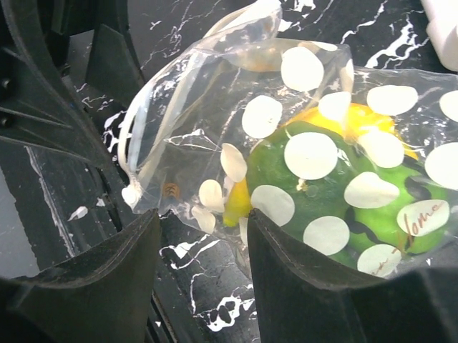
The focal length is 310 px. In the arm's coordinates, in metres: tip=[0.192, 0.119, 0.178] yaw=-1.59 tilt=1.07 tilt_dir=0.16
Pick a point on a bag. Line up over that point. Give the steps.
Bag: pixel (332, 143)
Going straight down, the gripper lands at: (235, 218)
Error right in the picture ≈ 0.065 m
Error up in the picture ≈ 0.041 m
Picture right, in the arm's axes = (cos(yaw), sin(yaw)) = (cos(-1.59), sin(-1.59)) = (-0.019, -1.000)
Picture up, in the arm's axes = (-sin(yaw), cos(yaw)) = (1.000, -0.019)
Move = error right · picture right + error up · picture up = 0.065 · (-0.019, -1.000) + 0.041 · (1.000, -0.019) = (0.040, -0.066) m
New position = tip + move = (0.192, 0.119) + (0.040, -0.066) = (0.232, 0.053) m
Distance to move = √(0.040² + (-0.066)²) = 0.077 m
Lined up before moving (within 0.02 m)? 0.077 ≥ 0.02, so no
